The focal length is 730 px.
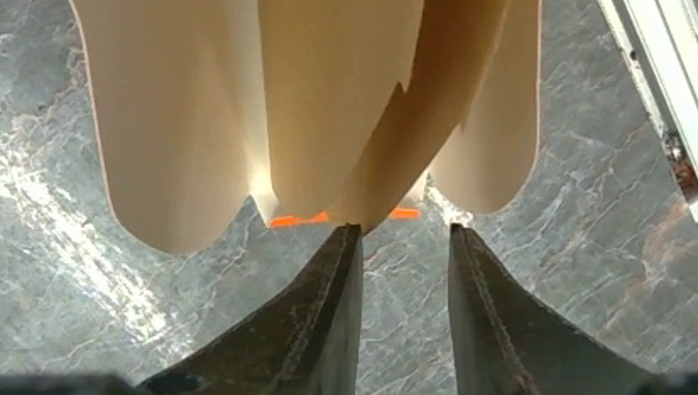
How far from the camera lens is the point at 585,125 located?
21.7cm

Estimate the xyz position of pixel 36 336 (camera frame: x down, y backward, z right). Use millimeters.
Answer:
(40, -223, -90)

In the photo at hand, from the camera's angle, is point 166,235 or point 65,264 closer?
point 166,235

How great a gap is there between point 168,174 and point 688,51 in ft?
0.660

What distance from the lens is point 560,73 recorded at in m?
0.209

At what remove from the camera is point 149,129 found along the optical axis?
120 mm

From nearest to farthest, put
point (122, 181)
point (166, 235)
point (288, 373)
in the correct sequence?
point (288, 373) < point (122, 181) < point (166, 235)

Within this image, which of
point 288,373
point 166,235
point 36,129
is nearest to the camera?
point 288,373

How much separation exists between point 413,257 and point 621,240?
0.071 m

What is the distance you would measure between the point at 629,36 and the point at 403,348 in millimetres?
127

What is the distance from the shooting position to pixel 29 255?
0.212 m

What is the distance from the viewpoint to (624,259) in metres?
0.240

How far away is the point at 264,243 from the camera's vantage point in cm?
21.9

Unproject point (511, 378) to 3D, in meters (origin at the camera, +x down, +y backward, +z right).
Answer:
(0.019, -0.075, 0.017)

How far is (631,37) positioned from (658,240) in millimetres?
69

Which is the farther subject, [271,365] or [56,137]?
[56,137]

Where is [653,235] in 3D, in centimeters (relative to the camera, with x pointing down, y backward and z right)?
(1.3, -23.7, 10.2)

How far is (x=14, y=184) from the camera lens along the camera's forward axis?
20.3cm

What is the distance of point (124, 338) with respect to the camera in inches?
8.92

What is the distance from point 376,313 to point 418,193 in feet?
0.145

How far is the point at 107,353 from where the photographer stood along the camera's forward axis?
8.97 inches

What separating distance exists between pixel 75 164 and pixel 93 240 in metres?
0.023

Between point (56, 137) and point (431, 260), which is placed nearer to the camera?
point (56, 137)
